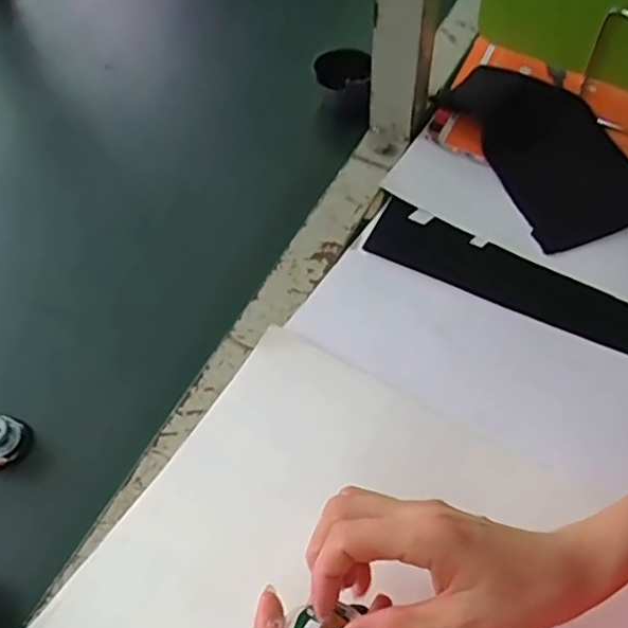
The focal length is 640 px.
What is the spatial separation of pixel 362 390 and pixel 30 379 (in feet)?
0.85

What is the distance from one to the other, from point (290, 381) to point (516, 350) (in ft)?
0.57

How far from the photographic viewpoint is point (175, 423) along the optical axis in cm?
43.6

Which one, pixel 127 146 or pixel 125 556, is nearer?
pixel 125 556

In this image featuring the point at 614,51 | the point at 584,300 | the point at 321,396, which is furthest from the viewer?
the point at 614,51

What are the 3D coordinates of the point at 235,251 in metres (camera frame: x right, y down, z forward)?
(-0.086, -0.067, 0.798)

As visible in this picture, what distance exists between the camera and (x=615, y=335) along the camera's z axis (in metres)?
0.46

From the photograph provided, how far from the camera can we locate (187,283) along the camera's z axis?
2.638ft

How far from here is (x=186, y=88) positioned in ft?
2.42

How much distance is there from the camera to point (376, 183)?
562mm

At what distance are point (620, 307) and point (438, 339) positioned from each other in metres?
0.15

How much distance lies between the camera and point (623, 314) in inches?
18.89

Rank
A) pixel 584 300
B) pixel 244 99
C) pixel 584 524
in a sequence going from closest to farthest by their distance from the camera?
pixel 584 524 → pixel 584 300 → pixel 244 99

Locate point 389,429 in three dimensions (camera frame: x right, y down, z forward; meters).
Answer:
(0.052, 0.081, 0.430)

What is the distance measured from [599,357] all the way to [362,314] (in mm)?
181

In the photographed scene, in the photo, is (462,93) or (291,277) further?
(462,93)

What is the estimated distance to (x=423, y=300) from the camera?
18.93 inches

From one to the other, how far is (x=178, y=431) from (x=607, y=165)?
40.4 cm

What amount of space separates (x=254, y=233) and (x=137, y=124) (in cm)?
16.1

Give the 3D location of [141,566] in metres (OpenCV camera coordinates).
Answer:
(-0.100, 0.150, 0.377)

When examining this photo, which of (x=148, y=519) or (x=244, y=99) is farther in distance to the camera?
(x=244, y=99)

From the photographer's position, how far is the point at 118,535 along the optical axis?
0.39 metres

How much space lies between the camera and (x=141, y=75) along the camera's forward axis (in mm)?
744
